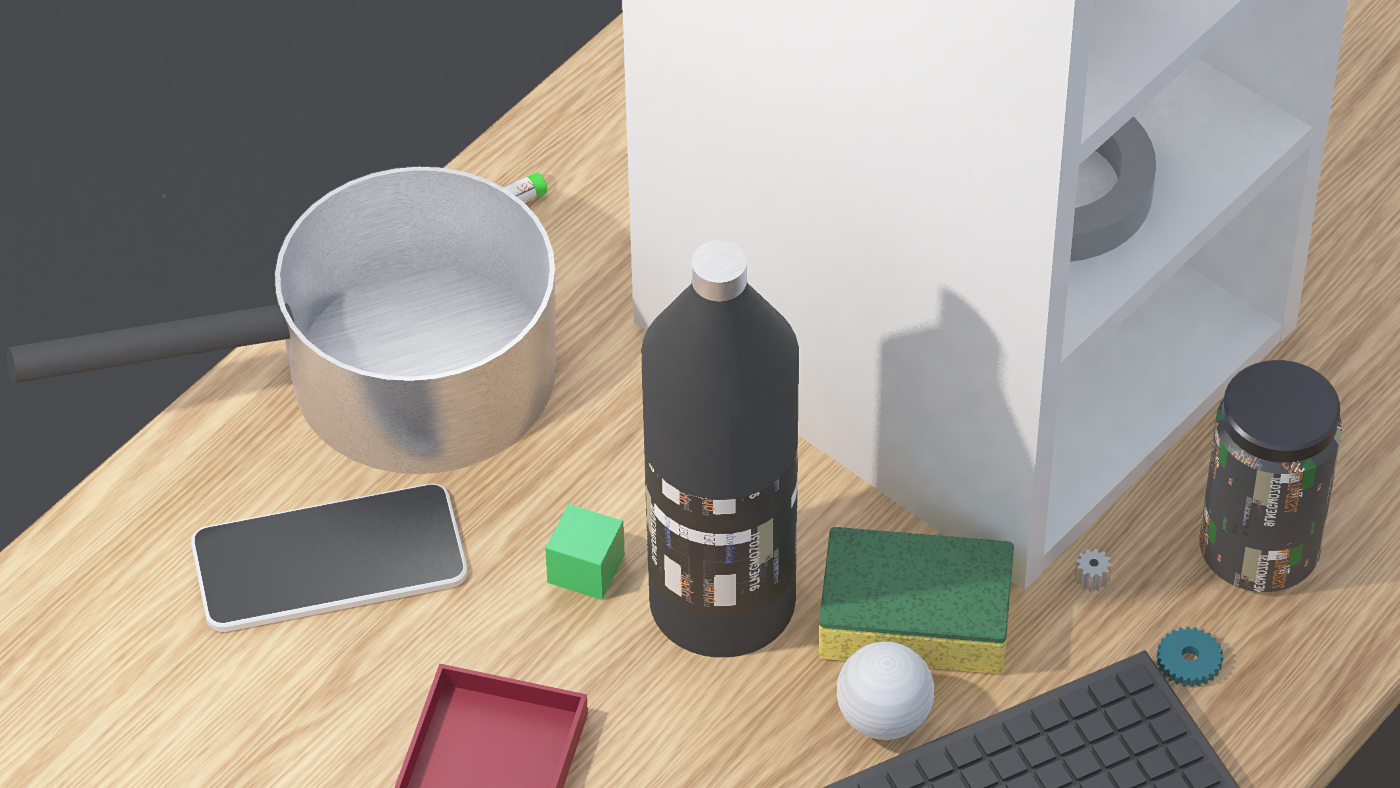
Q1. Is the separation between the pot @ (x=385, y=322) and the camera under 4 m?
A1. yep

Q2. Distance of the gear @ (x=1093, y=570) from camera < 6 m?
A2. yep

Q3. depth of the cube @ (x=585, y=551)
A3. 2.52 m

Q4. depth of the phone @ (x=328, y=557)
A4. 2.55 m

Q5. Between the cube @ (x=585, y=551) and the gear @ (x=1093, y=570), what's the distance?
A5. 0.30 m

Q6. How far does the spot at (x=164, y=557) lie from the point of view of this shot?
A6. 2.56 m

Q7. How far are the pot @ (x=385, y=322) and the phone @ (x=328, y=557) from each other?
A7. 0.19 m

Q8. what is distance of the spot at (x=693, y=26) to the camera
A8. 2.41 m

